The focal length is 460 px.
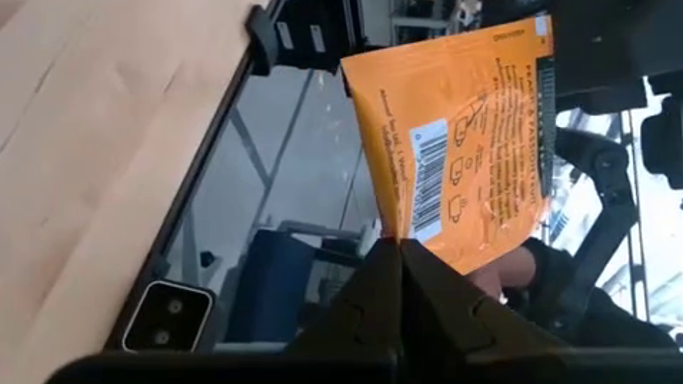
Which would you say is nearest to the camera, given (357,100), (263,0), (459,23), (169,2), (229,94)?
(357,100)

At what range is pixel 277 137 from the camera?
260.1 cm

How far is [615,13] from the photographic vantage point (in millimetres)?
160

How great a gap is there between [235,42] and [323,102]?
3.004m

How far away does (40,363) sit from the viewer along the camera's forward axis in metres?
0.229

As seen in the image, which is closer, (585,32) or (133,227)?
(585,32)

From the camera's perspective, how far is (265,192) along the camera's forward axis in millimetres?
2527

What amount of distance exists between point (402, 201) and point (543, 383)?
67 millimetres

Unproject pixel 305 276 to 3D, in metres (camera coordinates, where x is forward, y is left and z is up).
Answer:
(1.688, 0.130, -0.304)

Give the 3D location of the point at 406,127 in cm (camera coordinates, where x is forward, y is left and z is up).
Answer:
(10.2, -1.4, 1.4)

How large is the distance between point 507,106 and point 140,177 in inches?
9.00

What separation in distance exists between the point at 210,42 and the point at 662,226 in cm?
349.9

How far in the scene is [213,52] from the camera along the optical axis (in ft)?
1.106

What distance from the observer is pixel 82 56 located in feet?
0.739

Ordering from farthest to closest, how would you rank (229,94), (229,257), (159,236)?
(229,257) > (229,94) > (159,236)

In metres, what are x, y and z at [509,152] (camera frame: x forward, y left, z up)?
(0.127, -0.047, 0.011)

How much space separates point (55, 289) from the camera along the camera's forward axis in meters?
0.230

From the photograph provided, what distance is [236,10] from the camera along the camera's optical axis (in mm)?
360

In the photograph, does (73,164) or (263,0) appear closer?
(73,164)

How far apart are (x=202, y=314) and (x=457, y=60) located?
222mm

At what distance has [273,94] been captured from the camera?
2.462m

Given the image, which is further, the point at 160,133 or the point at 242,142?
the point at 242,142

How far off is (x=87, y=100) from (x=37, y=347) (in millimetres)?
122
